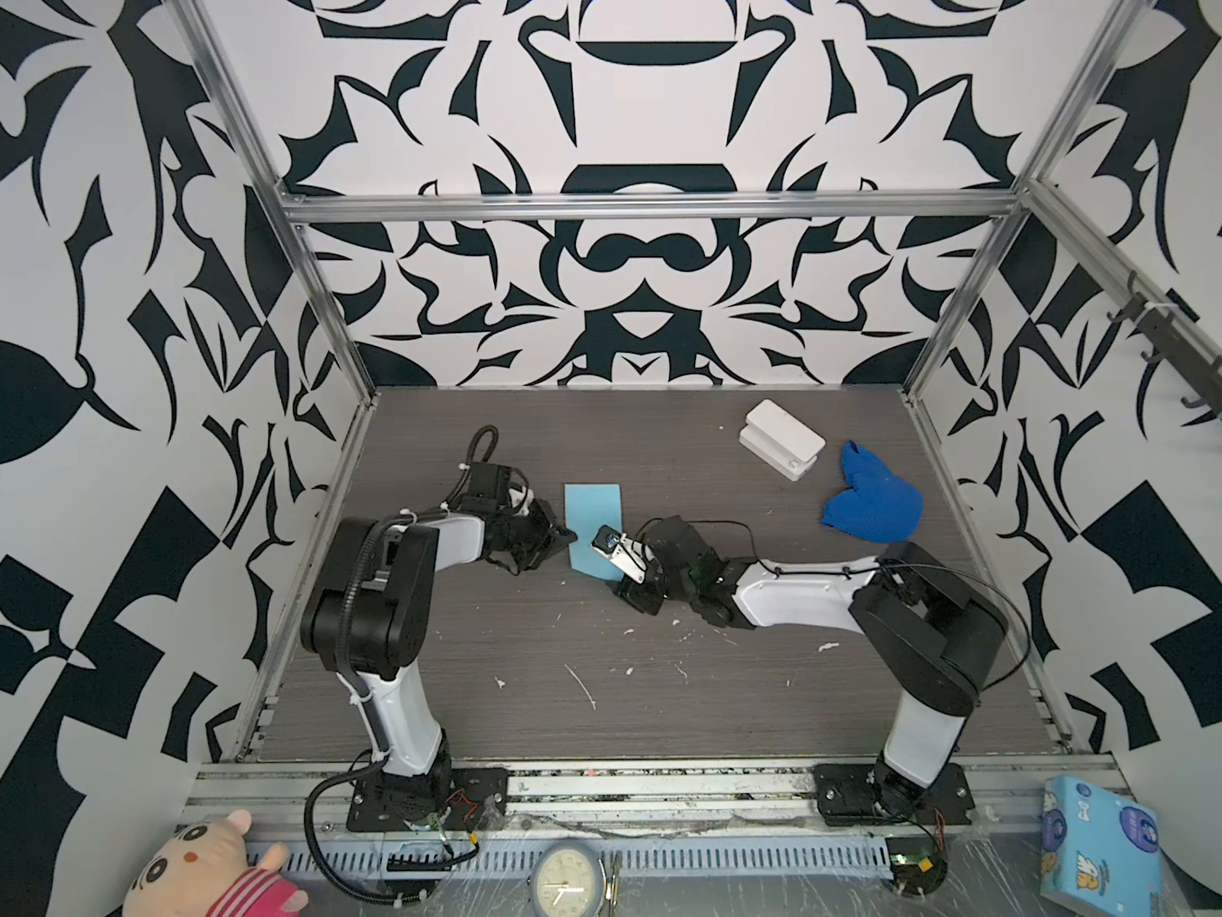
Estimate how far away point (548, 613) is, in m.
0.932
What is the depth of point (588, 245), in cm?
103.6
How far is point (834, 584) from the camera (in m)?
0.555
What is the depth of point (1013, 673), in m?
0.501
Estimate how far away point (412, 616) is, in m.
0.528
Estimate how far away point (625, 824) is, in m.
0.743
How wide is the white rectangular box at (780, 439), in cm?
15.7
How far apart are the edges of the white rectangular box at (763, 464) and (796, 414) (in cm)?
11.2
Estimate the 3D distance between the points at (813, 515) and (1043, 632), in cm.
38.5
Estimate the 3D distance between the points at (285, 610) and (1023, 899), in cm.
111.5
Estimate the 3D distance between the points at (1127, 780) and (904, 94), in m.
0.998
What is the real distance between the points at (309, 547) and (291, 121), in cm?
70.2
